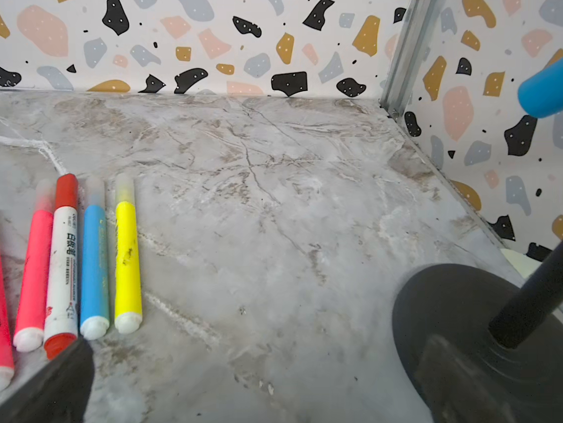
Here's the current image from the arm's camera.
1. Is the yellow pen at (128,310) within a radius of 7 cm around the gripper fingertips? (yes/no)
no
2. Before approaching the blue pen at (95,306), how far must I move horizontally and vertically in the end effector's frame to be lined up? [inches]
left 4 in, down 3 in
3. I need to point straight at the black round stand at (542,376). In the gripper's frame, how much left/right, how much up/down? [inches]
right 6 in, down 4 in
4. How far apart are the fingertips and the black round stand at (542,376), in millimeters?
192 mm
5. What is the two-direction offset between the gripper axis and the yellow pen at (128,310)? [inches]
left 3 in, down 3 in
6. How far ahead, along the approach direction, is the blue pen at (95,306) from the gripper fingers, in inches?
3 in
